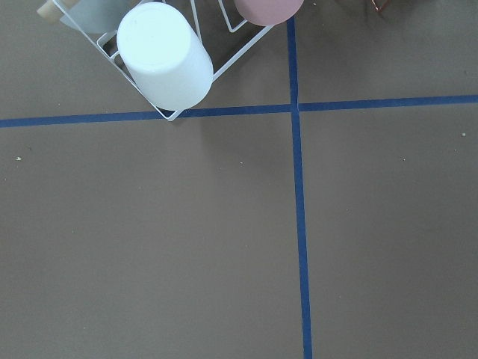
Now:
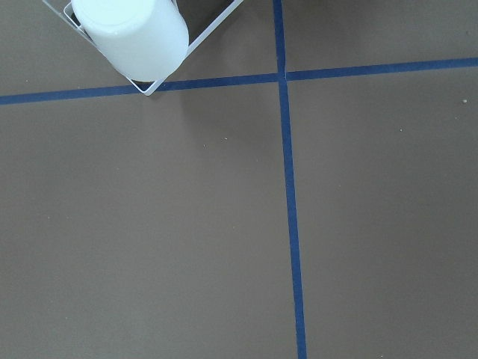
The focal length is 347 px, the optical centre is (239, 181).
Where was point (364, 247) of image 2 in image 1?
[369, 268]
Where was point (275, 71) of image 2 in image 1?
[289, 102]
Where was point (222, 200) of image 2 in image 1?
[236, 220]
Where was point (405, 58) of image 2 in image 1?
[409, 94]
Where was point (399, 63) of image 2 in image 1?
[402, 98]
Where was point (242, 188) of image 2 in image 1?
[255, 209]
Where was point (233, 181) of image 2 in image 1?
[246, 202]
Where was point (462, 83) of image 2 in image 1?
[461, 118]
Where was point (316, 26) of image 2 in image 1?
[326, 63]
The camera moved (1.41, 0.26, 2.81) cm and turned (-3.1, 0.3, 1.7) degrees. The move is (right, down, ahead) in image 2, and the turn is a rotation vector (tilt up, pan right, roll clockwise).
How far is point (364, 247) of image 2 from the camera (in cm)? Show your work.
Same point in image 1: (369, 268)
Lens distortion: small
Without the rotation = (369, 268) rotated by (3.1, -0.3, -1.7) degrees = (368, 244)
Disparity in x = 368 - 364 = 4 px, too small to triangulate
Depth ~ 38.6 cm
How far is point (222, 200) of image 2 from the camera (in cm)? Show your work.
Same point in image 1: (236, 220)
Lens distortion: small
Without the rotation = (236, 220) rotated by (3.1, -0.3, -1.7) degrees = (235, 201)
Disparity in x = 235 - 222 = 13 px
Pixels from centre = 235 - 239 = -4 px
Depth = (focal length * move right - pixels from centre * move ahead) / disparity = (347 * 1.41 - (-4) * 2.81) / 13 = (489.27 - (-11.24)) / 13 = 500.51 / 13 = 38.5 cm
